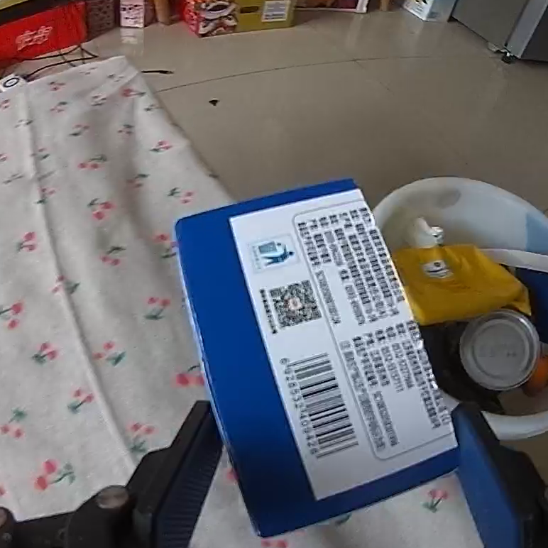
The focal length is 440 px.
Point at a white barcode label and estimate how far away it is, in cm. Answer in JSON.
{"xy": [361, 400], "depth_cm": 10.4}
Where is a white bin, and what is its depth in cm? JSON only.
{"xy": [484, 214], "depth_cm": 32.6}
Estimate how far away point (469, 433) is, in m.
0.10
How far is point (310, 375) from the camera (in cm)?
10.5
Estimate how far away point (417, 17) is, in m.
1.32
